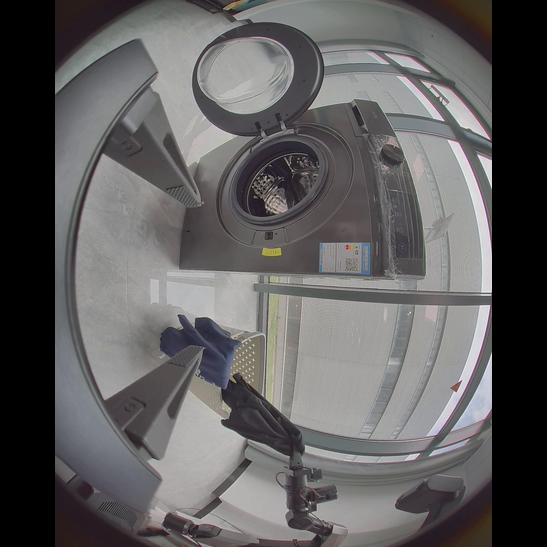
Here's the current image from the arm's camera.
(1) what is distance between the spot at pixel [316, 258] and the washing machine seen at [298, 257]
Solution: 1.7in
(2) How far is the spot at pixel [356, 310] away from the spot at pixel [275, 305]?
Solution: 25.6in
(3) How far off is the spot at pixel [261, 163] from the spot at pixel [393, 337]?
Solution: 51.4in
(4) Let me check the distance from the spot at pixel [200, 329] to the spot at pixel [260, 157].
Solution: 27.0in
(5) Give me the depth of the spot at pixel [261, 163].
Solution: 19.1in
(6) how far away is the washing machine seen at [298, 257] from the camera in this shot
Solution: 13.5in
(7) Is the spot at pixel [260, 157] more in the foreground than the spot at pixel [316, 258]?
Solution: No
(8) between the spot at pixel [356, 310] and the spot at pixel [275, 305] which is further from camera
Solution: The spot at pixel [275, 305]
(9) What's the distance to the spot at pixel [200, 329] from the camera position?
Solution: 20.2in
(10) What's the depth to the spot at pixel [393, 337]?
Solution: 32.5in
